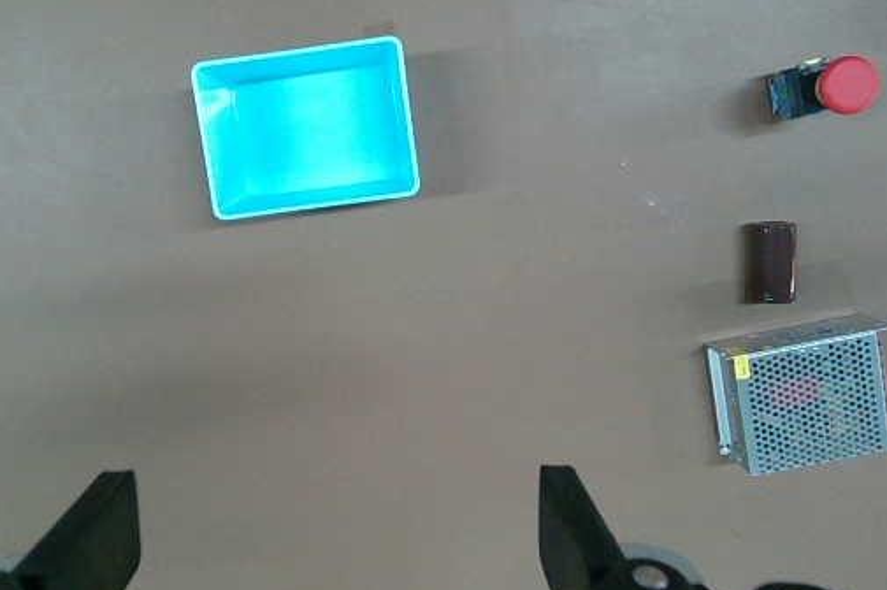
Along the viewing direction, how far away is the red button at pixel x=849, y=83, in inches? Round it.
About 18 inches
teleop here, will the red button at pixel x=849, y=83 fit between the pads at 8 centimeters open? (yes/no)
Yes
